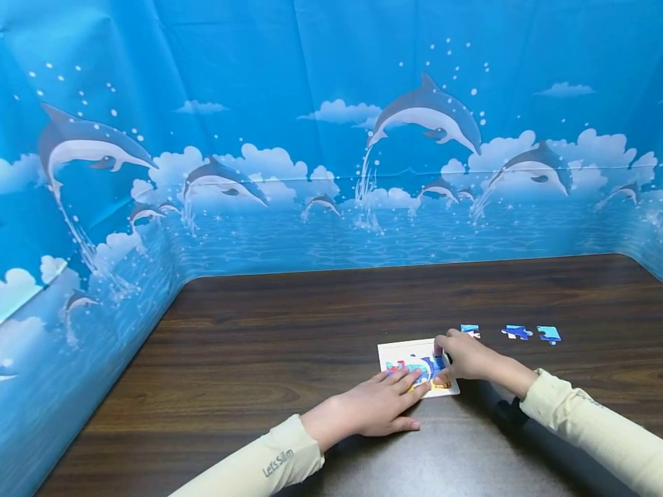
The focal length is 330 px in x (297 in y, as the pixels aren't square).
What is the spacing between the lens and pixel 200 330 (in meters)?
0.66

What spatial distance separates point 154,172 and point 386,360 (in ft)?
1.86

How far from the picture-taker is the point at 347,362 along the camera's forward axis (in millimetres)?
539

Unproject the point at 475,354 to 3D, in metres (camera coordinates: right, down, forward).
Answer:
(0.187, 0.154, 0.407)

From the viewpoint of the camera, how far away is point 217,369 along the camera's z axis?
571 mm

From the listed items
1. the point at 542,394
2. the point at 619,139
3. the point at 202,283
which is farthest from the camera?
the point at 202,283

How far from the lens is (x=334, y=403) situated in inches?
15.01

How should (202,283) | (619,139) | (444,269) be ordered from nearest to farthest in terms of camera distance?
1. (619,139)
2. (444,269)
3. (202,283)

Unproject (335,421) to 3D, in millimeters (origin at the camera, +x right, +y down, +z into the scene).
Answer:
(5, 212, 361)

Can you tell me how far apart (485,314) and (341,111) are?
470mm

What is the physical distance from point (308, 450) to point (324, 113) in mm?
525

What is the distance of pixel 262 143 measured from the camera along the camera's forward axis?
591 mm

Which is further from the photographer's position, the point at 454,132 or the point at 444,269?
the point at 444,269

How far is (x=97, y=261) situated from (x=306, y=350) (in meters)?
0.36

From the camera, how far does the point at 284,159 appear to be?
0.60 meters

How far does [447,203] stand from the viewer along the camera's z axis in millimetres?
625

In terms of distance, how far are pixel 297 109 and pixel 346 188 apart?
17.2cm

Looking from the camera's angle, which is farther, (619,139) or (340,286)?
(340,286)

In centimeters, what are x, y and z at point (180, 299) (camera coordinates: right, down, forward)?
(-33.1, 12.5, 76.6)

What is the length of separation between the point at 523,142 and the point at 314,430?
1.906ft

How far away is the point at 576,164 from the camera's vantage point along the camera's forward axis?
0.55 m

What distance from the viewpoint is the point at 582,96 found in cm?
47.9

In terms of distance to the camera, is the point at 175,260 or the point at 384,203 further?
the point at 175,260
